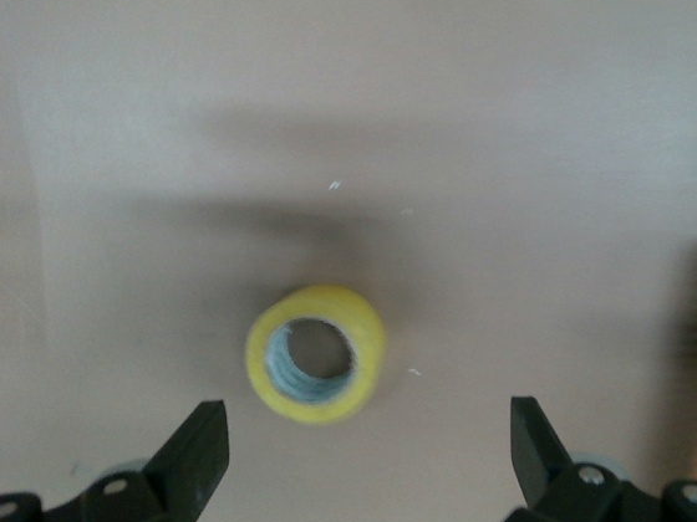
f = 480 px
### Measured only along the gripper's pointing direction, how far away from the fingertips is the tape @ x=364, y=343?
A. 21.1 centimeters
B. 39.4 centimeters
A.

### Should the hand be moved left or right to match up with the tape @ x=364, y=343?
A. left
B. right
A.

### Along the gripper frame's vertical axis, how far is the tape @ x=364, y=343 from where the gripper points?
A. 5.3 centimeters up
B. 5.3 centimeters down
B.

